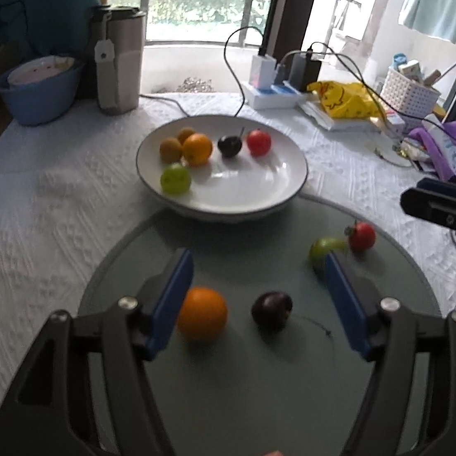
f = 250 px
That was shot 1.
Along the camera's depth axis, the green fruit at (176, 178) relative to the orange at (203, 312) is farther.
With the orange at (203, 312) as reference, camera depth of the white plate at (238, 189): farther.
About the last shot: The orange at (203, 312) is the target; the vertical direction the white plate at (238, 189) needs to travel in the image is down.
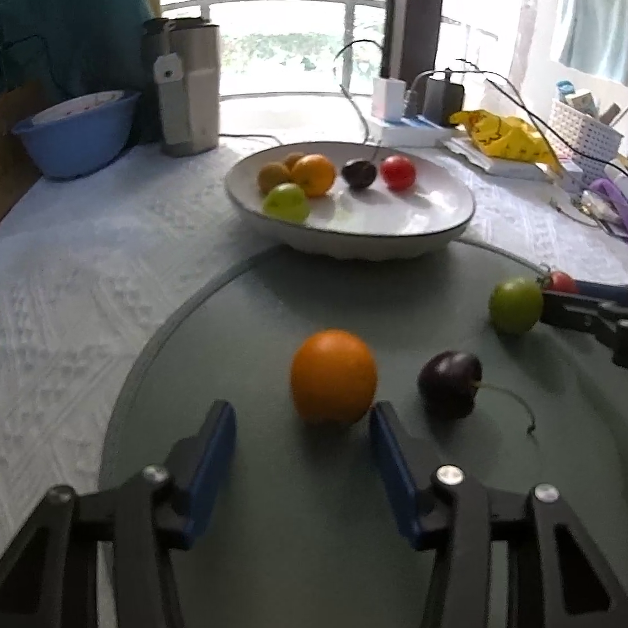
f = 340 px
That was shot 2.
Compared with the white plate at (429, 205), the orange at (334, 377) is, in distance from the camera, closer.
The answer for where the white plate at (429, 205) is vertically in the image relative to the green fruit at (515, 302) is up.
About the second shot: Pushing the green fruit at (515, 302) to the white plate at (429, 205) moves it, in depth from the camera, farther
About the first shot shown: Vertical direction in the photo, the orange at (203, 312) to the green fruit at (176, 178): up.
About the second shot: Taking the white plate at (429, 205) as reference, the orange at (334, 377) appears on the left side in the photo.
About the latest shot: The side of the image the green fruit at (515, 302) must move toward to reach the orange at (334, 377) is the left.
